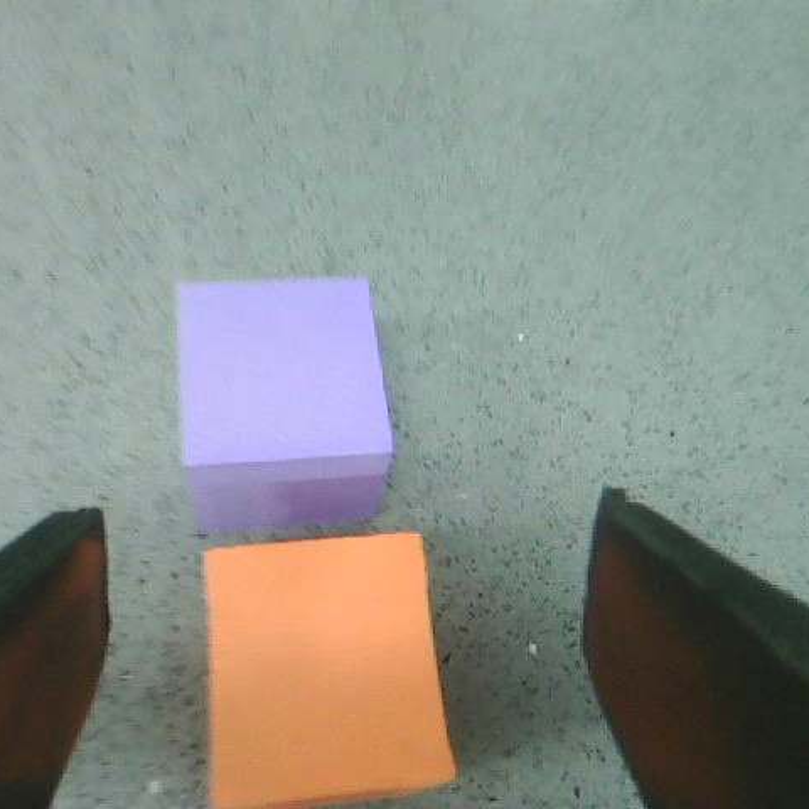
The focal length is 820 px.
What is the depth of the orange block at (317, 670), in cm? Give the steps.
True span ≈ 5.7 cm
Endpoints: (209, 681), (436, 660)
Span in the image = √((436 − 209)² + (681 − 660)²) = 228 px
Distance = focal length × true span ÷ span in the image = 820 × 5.7 ÷ 228 = 20.5 cm
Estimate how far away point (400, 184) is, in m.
0.365
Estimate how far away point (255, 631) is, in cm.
21.2
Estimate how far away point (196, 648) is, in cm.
26.4
